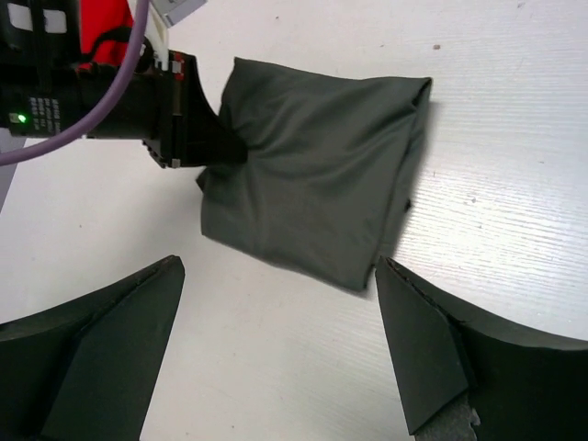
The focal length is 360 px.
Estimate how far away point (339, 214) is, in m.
0.351
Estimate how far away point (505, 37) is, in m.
0.317
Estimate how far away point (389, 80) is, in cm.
35.0
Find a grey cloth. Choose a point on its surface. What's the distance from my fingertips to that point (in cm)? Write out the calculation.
Where the fingertips would meet: at (279, 266), depth ≈ 14.9 cm
Grey cloth: at (315, 206), depth ≈ 36.4 cm
Ahead = object depth - fingertip depth = 36.4 - 14.9 = 21.5 cm
Right of the fingertips ≈ 2.8 cm
Down from the fingertips ≈ -3.7 cm
Total distance = √(ahead² + right² + down²) = √(21.5² + 2.8² + (-3.7)²) = 22.0 cm
